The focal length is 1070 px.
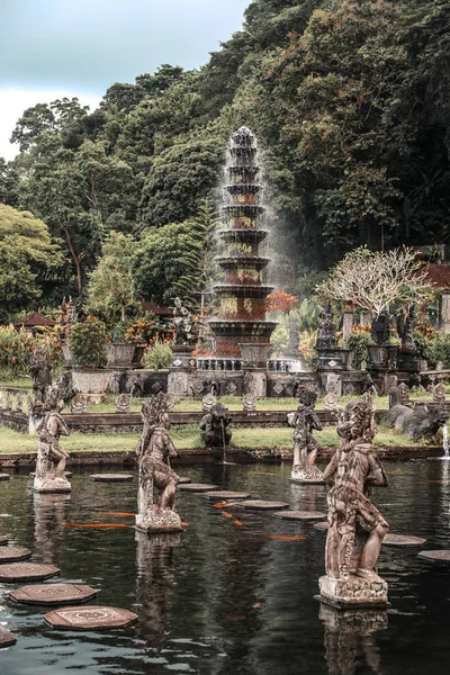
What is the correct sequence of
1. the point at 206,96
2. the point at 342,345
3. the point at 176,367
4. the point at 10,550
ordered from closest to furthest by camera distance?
the point at 10,550 < the point at 176,367 < the point at 342,345 < the point at 206,96

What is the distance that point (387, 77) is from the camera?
190 ft

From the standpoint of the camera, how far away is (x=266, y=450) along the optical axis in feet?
78.4

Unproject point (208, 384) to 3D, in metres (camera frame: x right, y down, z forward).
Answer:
(-0.49, 1.42, 32.53)

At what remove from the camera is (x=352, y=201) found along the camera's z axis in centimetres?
5628

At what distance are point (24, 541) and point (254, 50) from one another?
6299 cm

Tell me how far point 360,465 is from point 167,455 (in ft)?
13.8

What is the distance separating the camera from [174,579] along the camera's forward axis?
11.8m

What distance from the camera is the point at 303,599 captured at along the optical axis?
433 inches

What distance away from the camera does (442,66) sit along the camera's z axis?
175 feet

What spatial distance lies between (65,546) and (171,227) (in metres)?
44.6

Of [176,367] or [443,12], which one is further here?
[443,12]

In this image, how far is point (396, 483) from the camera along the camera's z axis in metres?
20.0

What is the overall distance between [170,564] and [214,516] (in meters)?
3.38

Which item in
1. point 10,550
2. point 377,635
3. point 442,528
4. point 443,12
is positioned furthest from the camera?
point 443,12

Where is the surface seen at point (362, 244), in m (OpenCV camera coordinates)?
(7.62, -5.13, 59.28)

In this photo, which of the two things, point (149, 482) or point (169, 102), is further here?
point (169, 102)

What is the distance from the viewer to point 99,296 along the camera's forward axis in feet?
199

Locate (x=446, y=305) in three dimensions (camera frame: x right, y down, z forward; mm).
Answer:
(10653, -1545, 51688)

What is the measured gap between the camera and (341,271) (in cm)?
5528

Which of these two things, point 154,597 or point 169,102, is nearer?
point 154,597

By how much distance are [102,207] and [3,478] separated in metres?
54.9

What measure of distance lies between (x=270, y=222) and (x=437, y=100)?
11.8 m
